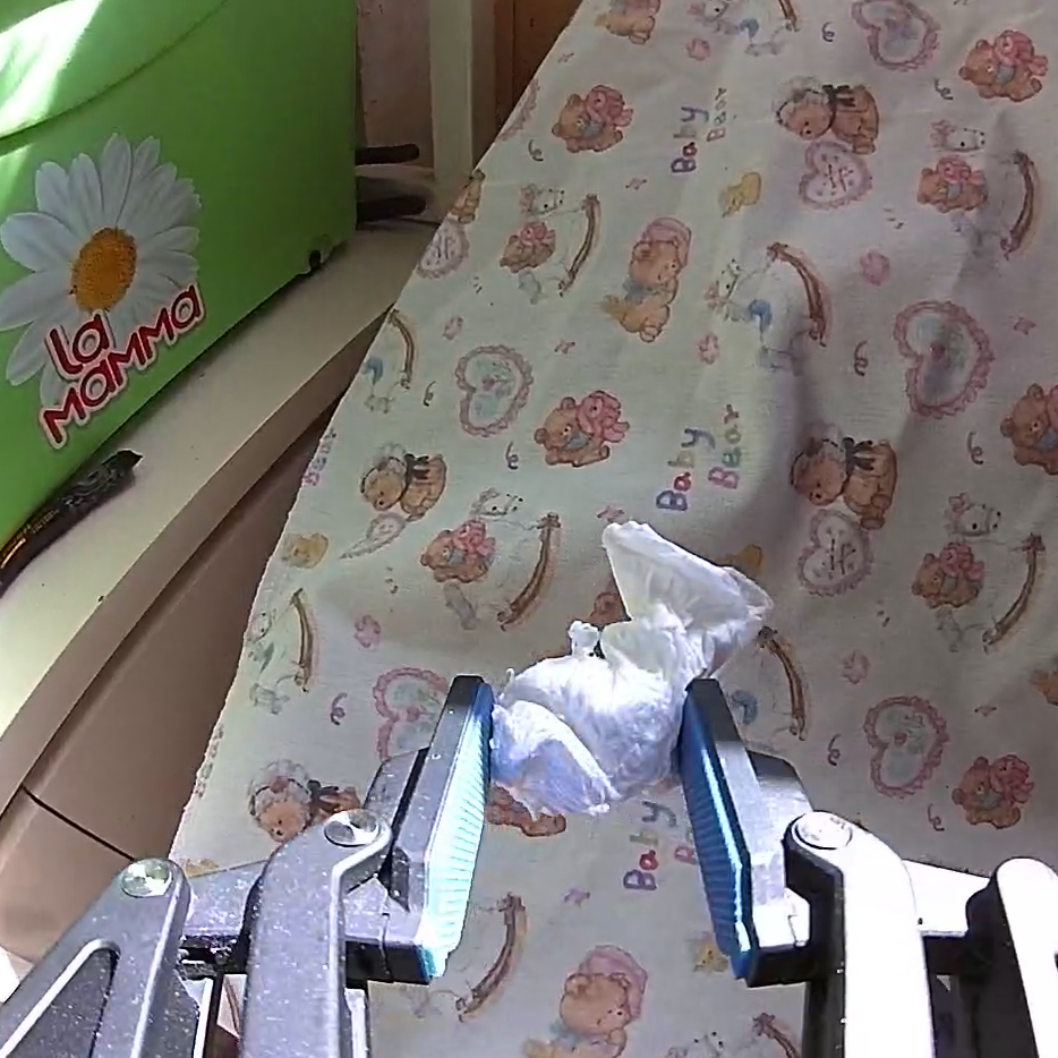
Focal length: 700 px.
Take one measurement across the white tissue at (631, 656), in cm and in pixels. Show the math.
True size ≈ 5.4 cm
Edge pixels: (535, 808), (695, 555)
Size in pixels = √((695 − 535)² + (808 − 555)²) = 299 px
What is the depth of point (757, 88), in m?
0.218
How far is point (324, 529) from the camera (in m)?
0.260
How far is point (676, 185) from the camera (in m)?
0.240
